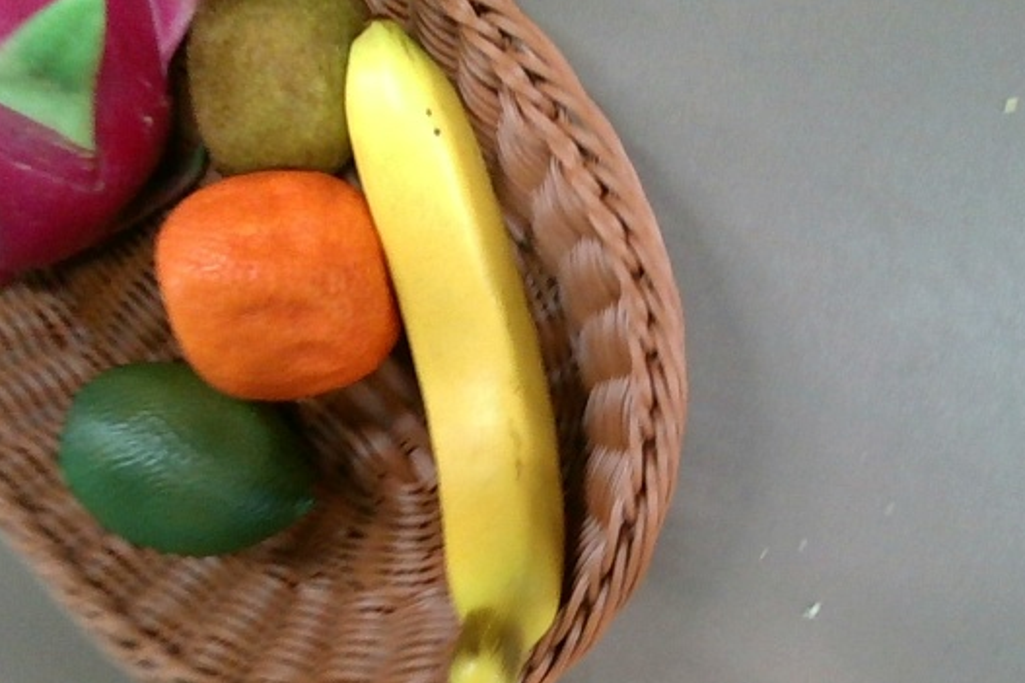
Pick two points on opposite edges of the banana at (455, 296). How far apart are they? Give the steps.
Real span: about 18.0 cm
Edge pixels: (408, 35), (522, 665)
Span in the image = sqrt((522 - 408)^2 + (665 - 35)^2) = 640 px
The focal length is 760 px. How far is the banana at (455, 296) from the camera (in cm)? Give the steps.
Depth = focal length * real span / span in the image = 760 * 18.0 / 640 = 21.4 cm
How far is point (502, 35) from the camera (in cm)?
20.3
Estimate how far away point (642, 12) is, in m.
0.257
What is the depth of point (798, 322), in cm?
26.2
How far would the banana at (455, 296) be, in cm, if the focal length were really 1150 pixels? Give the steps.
Depth = focal length * real span / span in the image = 1150 * 18.0 / 640 = 32.3 cm
